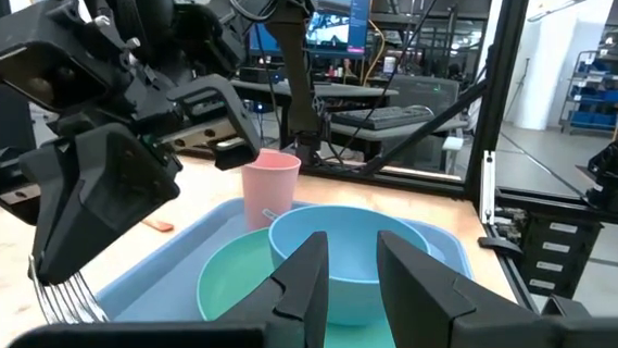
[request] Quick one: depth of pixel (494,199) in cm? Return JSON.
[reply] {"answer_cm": 64.3}
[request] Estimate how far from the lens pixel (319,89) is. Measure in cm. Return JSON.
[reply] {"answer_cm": 145.7}
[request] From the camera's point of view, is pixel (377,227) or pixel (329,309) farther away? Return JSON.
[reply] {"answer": "pixel (377,227)"}
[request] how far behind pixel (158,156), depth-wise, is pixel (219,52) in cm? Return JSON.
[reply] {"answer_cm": 11.0}
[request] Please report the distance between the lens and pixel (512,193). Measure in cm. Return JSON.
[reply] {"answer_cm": 72.7}
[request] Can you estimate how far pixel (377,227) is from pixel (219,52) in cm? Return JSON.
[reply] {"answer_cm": 23.5}
